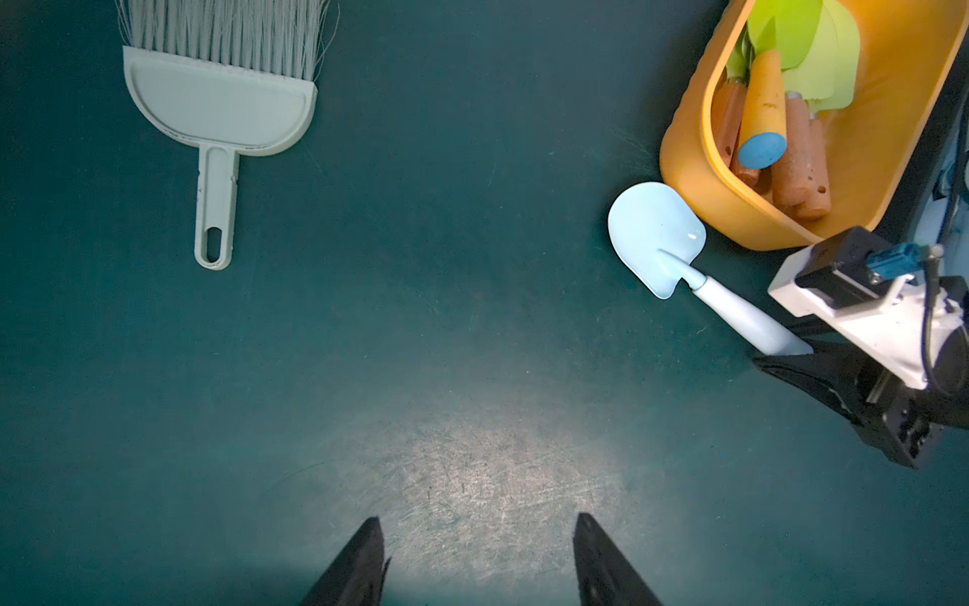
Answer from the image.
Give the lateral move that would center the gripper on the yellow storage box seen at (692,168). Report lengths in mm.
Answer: right: 159 mm
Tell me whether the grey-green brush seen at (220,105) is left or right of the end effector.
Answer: left
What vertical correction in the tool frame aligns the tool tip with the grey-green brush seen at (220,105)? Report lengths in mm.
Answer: up: 107 mm
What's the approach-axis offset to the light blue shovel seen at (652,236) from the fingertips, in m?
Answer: 0.216 m
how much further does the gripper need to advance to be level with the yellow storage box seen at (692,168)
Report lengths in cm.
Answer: 21.0 cm
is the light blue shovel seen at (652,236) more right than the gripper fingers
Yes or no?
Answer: yes
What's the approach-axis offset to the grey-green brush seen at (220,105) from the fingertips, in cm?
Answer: 20.9 cm
